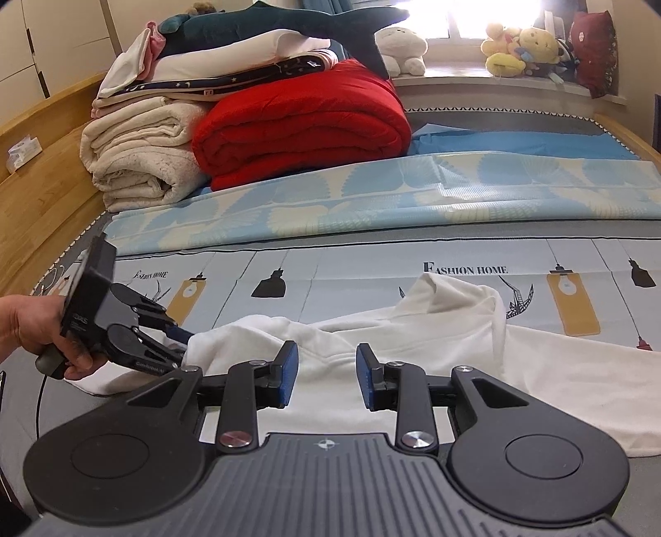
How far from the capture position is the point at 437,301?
1.194 feet

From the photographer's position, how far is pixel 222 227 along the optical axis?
64.1 centimetres

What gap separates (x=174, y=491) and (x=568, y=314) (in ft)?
1.403

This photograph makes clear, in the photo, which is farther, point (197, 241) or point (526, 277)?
point (197, 241)

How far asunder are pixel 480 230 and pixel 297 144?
0.478 meters

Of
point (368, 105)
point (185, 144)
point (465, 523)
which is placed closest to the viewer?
point (465, 523)

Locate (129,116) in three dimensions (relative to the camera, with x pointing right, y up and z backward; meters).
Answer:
(-0.651, 0.528, -0.757)

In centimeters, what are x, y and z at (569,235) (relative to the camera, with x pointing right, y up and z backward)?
(40.9, 7.1, -40.2)

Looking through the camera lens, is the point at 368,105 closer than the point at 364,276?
No

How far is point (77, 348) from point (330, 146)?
0.661 meters

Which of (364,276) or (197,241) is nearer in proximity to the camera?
(364,276)

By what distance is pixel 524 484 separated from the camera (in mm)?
38

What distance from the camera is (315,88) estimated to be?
62.3cm

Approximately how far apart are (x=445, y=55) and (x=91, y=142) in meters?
1.788

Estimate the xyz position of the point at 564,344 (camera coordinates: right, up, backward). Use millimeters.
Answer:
(278, -79, -279)

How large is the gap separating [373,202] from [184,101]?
0.675 meters

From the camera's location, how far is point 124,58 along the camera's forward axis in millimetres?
688

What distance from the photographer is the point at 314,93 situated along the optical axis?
2.005ft

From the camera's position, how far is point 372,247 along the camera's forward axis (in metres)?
0.493

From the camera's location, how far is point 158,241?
2.265 feet

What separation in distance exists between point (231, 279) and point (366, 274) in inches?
9.17

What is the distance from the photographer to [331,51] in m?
0.715

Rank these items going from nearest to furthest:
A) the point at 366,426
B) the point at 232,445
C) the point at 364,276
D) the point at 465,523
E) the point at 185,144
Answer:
the point at 465,523 → the point at 232,445 → the point at 366,426 → the point at 364,276 → the point at 185,144
